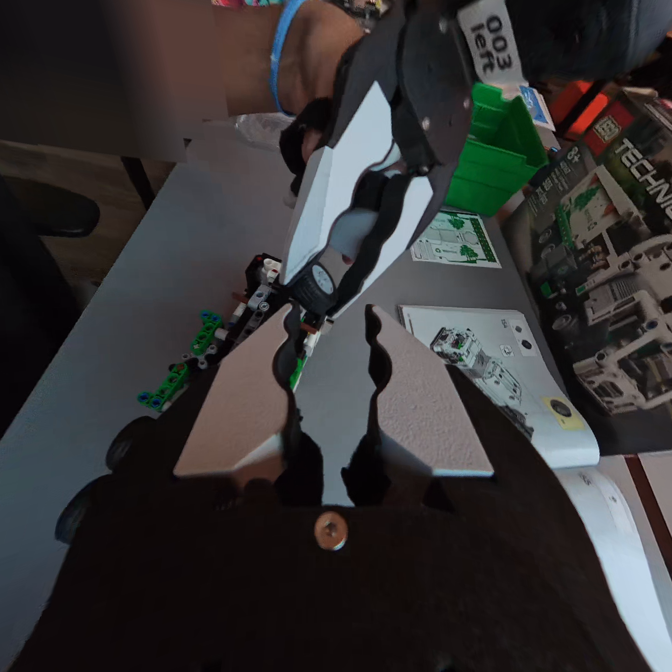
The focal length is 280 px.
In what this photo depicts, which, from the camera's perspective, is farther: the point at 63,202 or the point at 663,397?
the point at 63,202

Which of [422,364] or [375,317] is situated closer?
[422,364]

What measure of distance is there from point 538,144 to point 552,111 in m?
3.10

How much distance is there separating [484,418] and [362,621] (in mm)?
53

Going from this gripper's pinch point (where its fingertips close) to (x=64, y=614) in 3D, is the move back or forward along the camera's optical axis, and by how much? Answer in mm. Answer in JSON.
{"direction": "back", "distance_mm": 109}

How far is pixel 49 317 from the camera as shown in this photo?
11.43 inches

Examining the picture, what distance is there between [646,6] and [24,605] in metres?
0.42

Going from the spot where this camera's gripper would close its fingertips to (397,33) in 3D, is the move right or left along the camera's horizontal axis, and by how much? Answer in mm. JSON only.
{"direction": "right", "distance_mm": 29}

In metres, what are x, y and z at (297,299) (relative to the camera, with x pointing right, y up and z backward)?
(-0.021, 0.020, -0.153)

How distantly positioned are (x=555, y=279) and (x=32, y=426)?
559mm

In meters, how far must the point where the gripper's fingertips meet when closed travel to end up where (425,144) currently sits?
0.11

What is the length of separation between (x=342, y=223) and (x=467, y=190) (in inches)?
13.96

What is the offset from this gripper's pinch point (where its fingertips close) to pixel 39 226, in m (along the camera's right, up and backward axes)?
(-0.373, 0.123, -0.204)

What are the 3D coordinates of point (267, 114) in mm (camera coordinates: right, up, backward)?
(-111, 360, -458)

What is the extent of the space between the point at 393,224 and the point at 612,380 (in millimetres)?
303

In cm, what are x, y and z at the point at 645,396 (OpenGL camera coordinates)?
(29.1, -5.7, -26.4)

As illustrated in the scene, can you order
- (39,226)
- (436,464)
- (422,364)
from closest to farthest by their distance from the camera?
(436,464), (422,364), (39,226)

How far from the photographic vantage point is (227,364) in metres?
0.09

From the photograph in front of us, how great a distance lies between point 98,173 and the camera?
1.32 m

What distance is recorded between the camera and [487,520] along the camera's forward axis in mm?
54

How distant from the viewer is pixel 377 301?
34.7 centimetres

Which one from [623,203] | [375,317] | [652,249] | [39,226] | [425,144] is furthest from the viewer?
[39,226]

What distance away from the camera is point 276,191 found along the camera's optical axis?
0.41 m

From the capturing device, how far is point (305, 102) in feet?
0.62

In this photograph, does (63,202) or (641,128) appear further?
(63,202)

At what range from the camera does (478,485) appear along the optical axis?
2.37 inches

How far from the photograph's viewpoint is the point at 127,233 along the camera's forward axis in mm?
1206
